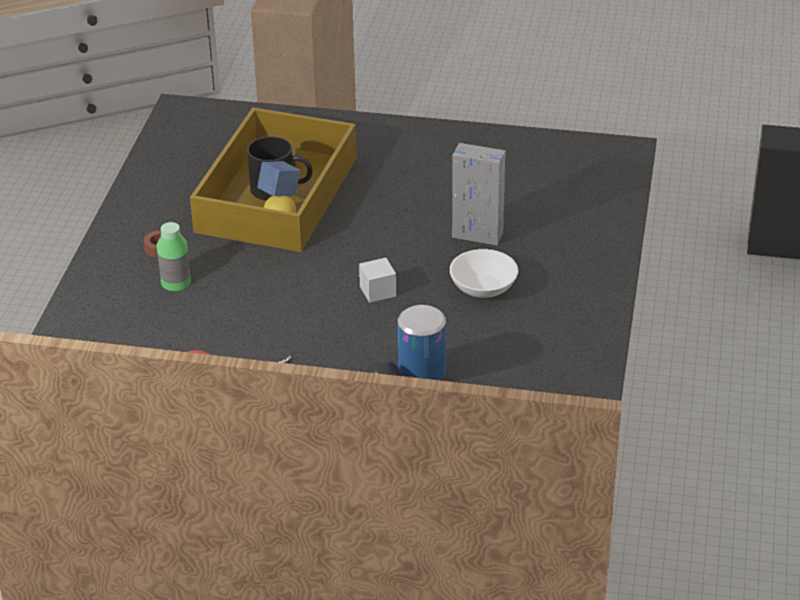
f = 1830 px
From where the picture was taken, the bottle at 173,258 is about 3.03 metres away.
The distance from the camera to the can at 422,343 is 2.82 metres.
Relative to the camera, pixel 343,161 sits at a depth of 3.30 metres.
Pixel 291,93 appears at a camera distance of 4.43 metres.
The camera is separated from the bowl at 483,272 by 3.09 metres.
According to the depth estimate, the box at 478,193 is 3.11 metres from the camera.
